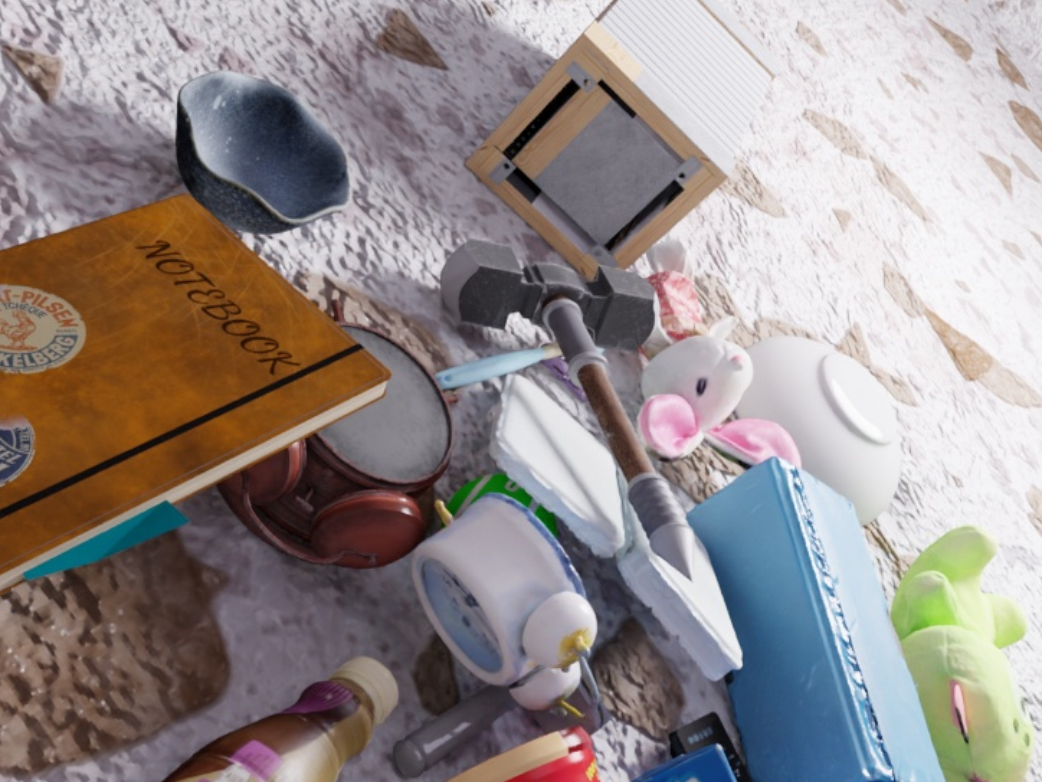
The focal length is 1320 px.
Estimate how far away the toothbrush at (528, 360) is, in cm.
87.4
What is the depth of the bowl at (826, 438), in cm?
108.5
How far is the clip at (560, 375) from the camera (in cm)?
92.5
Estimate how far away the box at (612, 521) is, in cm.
78.4
